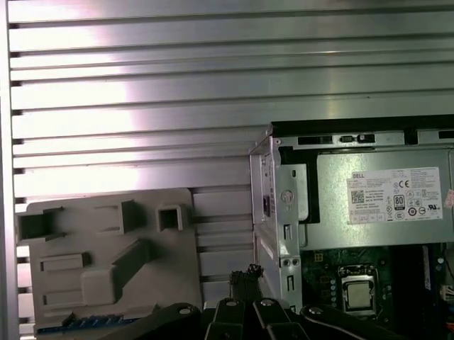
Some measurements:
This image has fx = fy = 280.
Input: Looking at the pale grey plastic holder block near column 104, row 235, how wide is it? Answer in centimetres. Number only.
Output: 15.5
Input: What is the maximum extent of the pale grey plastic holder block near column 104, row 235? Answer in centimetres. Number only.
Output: 21.7
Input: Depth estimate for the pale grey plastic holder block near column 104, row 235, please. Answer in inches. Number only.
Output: 13.2
